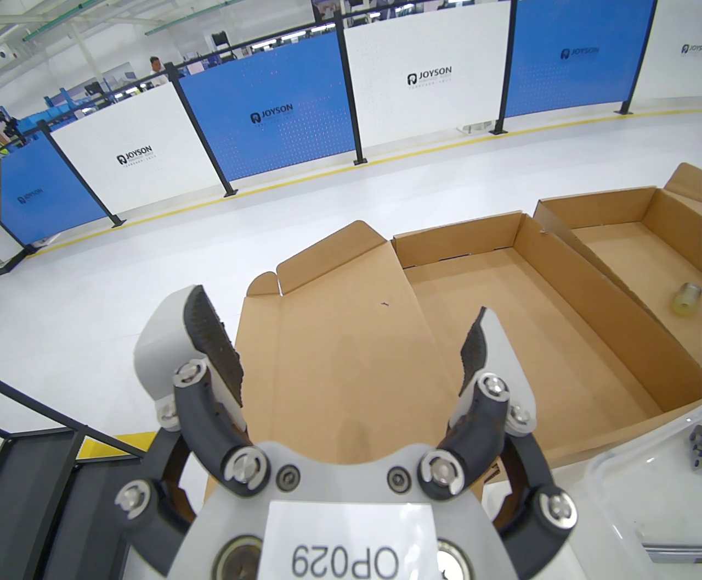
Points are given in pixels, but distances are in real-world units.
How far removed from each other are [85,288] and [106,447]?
1555 millimetres

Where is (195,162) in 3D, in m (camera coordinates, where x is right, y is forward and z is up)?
(-1.435, 2.530, 1.296)

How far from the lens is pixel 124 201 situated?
263.1 cm

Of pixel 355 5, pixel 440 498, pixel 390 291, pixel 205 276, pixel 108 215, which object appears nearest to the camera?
pixel 440 498

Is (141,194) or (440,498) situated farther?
(141,194)

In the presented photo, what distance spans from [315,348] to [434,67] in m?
2.89

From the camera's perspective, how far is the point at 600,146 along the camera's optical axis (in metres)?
2.04

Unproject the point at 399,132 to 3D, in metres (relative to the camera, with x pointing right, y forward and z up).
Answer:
(0.592, 2.597, 1.629)

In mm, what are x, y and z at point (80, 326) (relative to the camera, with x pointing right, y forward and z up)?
(-1733, 1649, -214)

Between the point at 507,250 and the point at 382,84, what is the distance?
2601 mm

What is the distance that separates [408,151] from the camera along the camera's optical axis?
8.565 ft

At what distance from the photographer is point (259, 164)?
8.721 ft

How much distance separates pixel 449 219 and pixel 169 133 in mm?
2574

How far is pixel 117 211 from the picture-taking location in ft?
8.81

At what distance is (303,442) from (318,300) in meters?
0.20

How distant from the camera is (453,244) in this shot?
0.43 metres

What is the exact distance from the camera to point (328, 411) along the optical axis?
275mm

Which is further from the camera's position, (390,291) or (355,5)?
(355,5)

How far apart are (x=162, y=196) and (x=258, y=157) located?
110.2 centimetres

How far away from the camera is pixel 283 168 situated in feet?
9.07

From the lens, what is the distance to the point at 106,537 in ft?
1.95

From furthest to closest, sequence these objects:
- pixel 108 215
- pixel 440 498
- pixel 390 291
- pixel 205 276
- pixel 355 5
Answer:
1. pixel 108 215
2. pixel 355 5
3. pixel 205 276
4. pixel 390 291
5. pixel 440 498

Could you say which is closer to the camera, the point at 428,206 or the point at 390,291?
the point at 390,291
